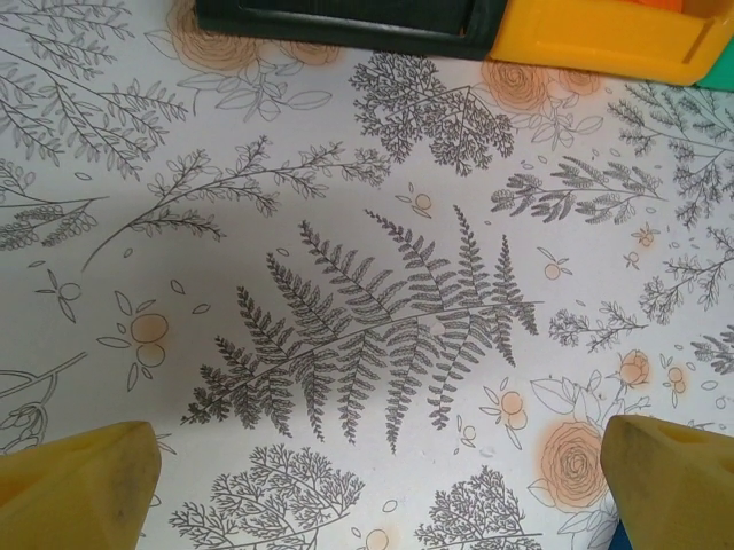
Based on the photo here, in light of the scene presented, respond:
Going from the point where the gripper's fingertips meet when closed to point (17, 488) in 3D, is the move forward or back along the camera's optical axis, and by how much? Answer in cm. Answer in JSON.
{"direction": "back", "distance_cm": 2.2}

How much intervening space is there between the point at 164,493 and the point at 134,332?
0.059 m

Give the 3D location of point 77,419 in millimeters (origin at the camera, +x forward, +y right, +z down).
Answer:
(156, -104, 51)

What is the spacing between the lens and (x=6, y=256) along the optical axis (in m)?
0.158

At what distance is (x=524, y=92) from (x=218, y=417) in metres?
0.213

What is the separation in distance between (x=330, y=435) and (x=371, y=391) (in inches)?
0.94

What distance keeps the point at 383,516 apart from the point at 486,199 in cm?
14.7

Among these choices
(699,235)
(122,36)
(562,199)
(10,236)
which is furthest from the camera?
(699,235)

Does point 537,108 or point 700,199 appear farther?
point 700,199

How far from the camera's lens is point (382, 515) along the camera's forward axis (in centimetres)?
17.9

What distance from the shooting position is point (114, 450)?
3.14 inches

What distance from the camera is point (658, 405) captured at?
223 mm

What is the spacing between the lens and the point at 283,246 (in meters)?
0.185

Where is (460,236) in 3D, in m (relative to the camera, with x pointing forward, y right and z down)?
(0.208, 0.042, -0.018)

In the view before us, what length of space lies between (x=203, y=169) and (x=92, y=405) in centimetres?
9.8

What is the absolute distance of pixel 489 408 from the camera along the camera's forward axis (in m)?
0.198

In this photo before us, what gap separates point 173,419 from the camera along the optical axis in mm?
164

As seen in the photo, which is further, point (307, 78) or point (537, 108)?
point (537, 108)

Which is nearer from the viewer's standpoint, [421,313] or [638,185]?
[421,313]

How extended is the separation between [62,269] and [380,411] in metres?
0.133

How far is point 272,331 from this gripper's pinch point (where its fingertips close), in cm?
9.5

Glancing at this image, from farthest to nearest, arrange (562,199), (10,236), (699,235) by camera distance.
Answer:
(699,235) → (562,199) → (10,236)

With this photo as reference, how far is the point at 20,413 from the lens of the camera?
152 millimetres

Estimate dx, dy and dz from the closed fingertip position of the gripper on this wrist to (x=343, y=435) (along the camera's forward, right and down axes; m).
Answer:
(0.086, -0.013, 0.030)

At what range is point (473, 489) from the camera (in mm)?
191

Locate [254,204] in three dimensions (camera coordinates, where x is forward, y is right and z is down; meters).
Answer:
(0.184, -0.048, -0.029)

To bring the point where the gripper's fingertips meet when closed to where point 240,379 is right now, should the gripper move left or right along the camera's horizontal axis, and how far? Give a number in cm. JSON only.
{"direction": "left", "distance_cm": 5.2}
